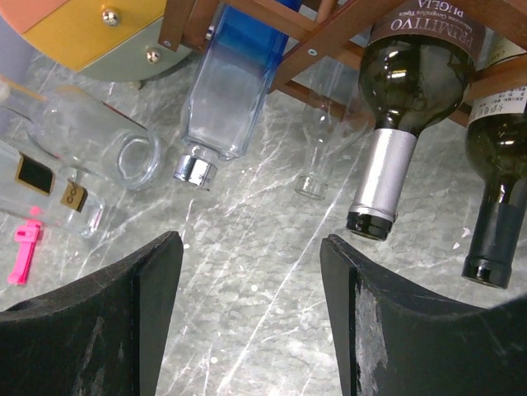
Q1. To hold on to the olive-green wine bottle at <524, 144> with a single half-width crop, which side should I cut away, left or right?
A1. left

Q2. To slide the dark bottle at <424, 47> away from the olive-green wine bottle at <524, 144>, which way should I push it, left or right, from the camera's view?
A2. left

